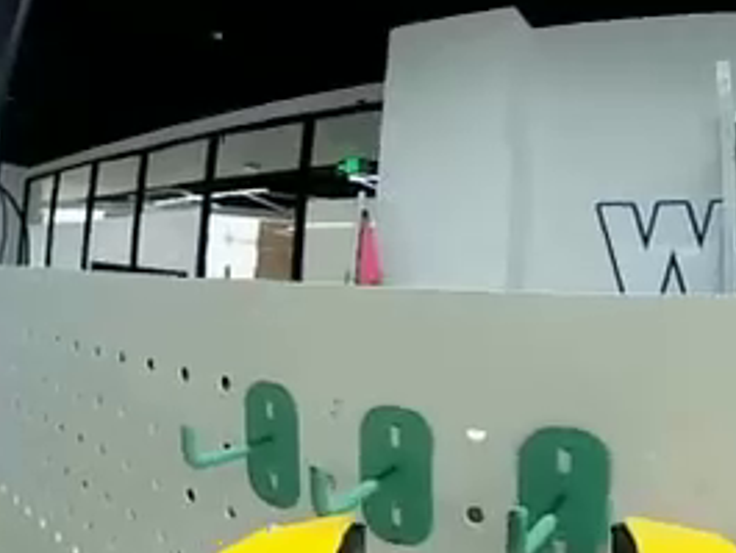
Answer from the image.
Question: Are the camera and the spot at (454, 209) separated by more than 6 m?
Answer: No.

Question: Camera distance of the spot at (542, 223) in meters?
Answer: 2.65 m.

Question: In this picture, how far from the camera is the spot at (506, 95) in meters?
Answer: 2.65 m.

